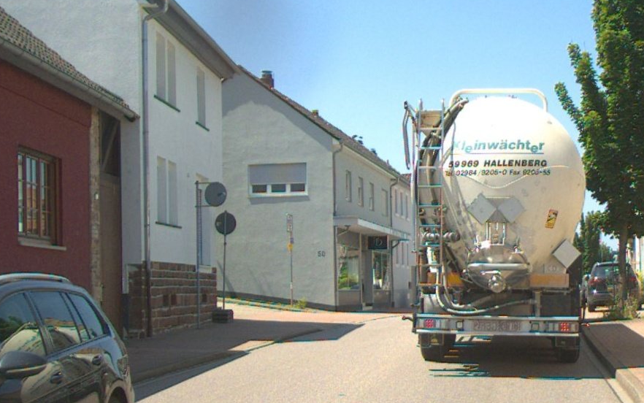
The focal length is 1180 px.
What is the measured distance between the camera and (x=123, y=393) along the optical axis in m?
8.38

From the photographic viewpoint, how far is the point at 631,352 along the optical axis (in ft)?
60.4

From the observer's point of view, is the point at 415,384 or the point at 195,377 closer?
the point at 415,384

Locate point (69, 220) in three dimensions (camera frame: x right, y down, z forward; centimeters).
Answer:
(-446, 33, 2160)

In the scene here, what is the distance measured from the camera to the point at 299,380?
16126 mm

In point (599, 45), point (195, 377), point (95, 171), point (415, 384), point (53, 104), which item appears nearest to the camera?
point (415, 384)

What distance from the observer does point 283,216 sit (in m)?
48.7

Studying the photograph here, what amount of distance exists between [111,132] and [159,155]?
7.37ft

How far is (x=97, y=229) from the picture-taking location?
23.0 metres

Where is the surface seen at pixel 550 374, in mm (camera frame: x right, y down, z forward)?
(3202, 2310, 16257)

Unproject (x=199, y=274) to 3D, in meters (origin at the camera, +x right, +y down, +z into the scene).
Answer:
(-3.10, 1.79, 30.58)

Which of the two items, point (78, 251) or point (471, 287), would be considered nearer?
point (471, 287)

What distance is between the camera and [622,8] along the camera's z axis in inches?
1145

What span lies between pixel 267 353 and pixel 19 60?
749cm

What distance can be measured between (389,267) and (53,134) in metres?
42.7

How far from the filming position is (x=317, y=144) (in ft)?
159

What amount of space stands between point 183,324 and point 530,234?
1539 cm

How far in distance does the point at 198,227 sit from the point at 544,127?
54.3 feet

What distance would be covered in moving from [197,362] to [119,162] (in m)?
7.56

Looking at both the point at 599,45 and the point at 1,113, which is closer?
the point at 1,113

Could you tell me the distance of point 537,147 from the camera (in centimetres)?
1587

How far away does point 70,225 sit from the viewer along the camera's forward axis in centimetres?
2158

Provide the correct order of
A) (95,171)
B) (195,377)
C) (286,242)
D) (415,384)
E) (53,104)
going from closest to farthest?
(415,384) < (195,377) < (53,104) < (95,171) < (286,242)
